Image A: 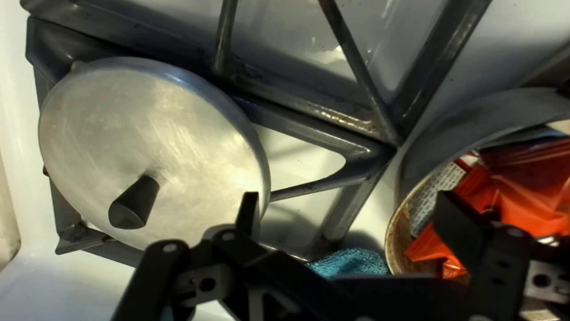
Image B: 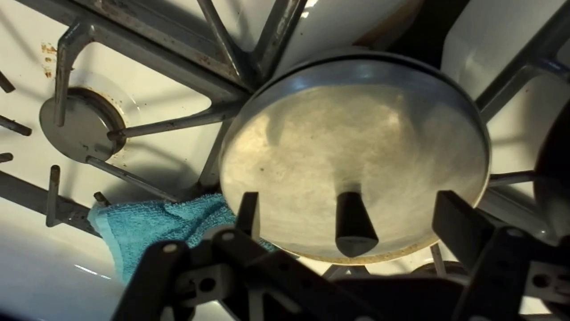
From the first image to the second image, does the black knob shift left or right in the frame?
Right
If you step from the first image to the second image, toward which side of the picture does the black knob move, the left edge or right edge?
Right edge
